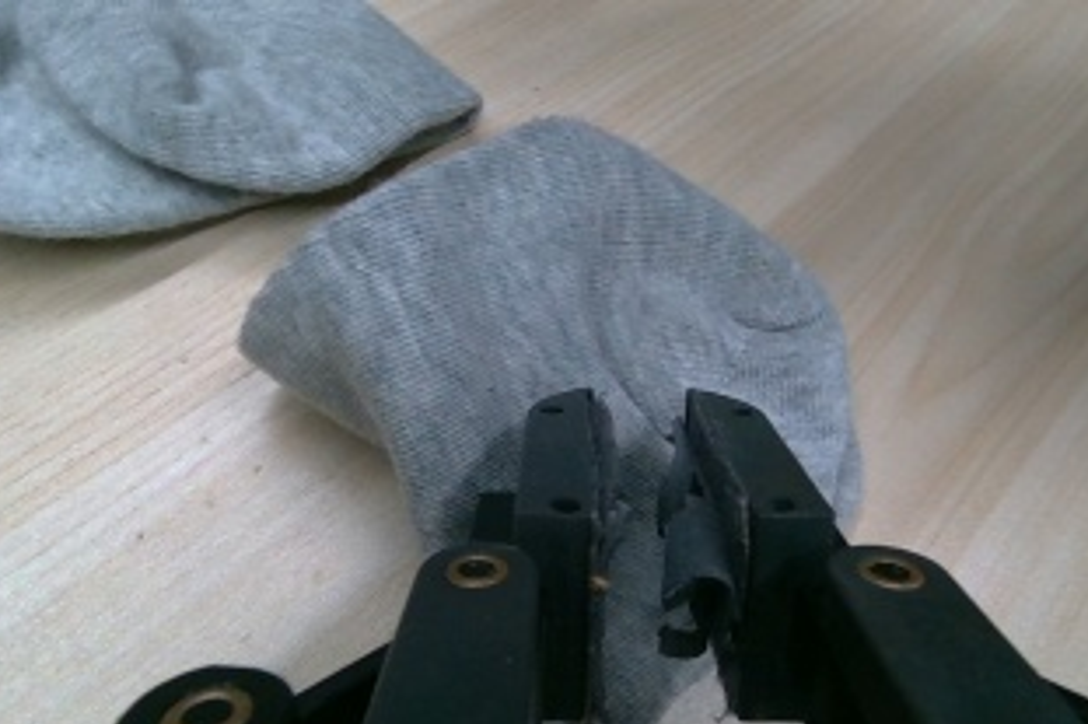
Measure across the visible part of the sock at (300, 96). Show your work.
Actual span ≈ 6.6 cm
Opposite edges: (68, 96), (477, 96)
Span in the image = 477 - 68 = 409 px
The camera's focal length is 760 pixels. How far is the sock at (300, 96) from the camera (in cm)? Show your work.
Distance from the camera = focal length · actual span / span in the image = 760 · 6.6 / 409 = 12.3 cm
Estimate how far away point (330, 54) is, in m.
0.135
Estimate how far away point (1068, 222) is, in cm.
17.2
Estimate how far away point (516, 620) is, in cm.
6.2
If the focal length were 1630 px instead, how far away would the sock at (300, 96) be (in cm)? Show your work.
Distance from the camera = focal length · actual span / span in the image = 1630 · 6.6 / 409 = 26.3 cm
